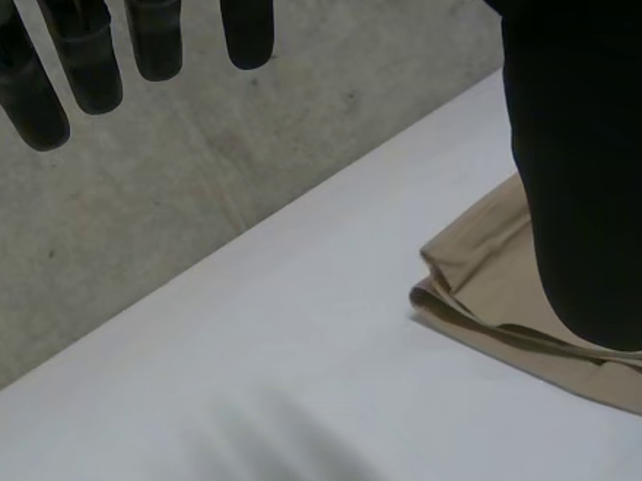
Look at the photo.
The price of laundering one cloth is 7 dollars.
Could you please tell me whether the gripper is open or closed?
The gripper is open.

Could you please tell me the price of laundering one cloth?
7 dollars

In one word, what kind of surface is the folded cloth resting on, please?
Table

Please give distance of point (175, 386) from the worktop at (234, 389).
2.6 inches

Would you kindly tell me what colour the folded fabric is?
The folded fabric is tan.

